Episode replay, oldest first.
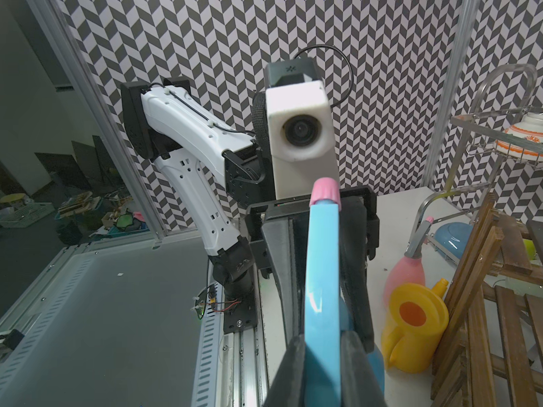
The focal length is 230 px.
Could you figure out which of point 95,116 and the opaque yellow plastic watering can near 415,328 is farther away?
point 95,116
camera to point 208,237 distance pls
46.9 cm
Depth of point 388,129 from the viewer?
73.9 cm
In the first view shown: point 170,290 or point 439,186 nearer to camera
point 170,290
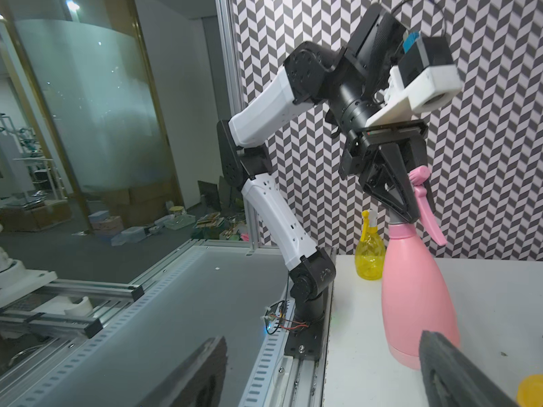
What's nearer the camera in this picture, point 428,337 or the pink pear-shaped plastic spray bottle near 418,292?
point 428,337
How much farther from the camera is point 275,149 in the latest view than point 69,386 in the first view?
25.2 cm
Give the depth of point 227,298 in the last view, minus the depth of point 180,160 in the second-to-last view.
15.0 cm
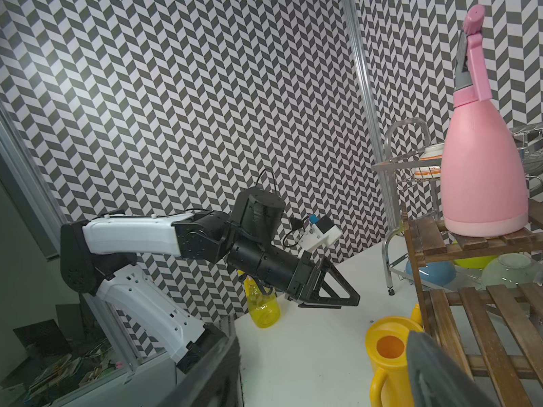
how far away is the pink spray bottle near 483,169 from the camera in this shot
20.2 cm
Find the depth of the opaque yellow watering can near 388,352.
31.7 cm
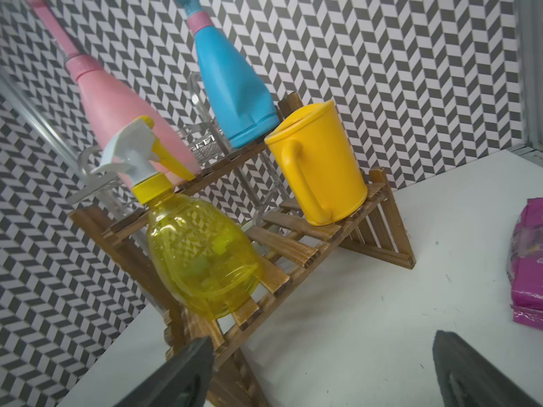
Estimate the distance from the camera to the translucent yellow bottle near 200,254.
22.5 cm
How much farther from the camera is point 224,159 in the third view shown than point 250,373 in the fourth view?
42.9 cm
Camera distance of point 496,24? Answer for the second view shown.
45.9 cm
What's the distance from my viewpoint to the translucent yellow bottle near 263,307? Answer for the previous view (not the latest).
62.9 cm
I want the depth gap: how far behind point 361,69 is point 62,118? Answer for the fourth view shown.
28.2 cm
